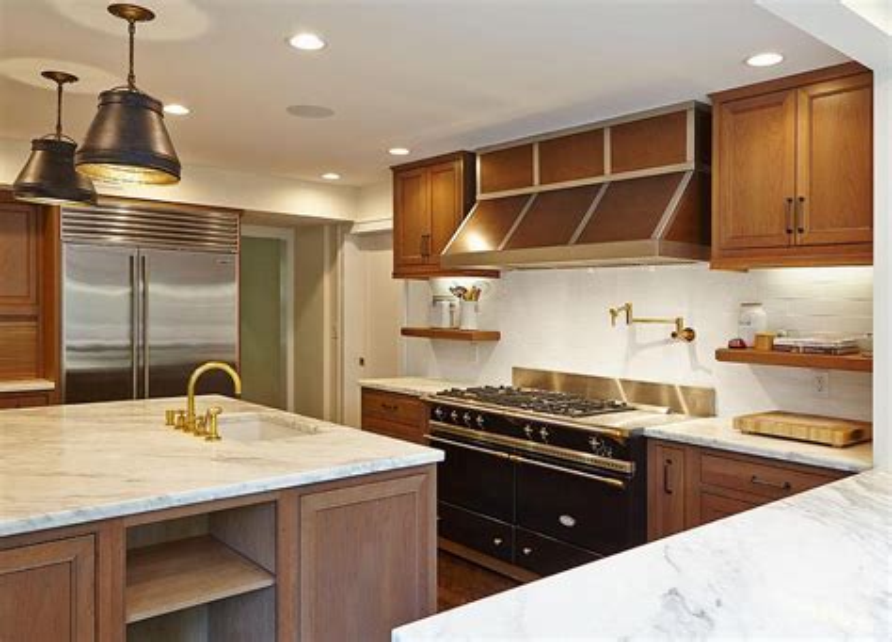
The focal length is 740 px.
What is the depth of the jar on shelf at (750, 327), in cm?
354.9
